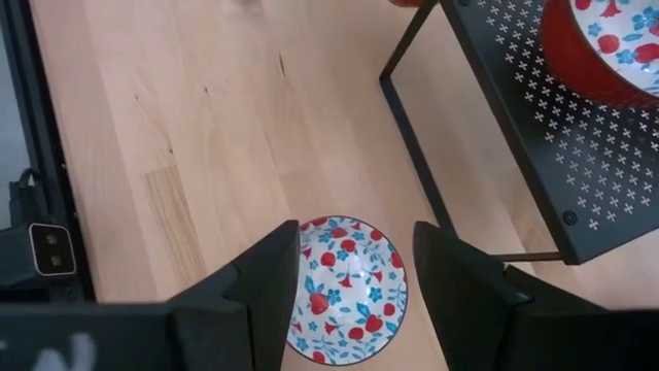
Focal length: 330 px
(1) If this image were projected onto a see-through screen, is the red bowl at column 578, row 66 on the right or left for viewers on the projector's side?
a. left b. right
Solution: b
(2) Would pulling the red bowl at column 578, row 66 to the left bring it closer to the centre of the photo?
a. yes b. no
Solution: a
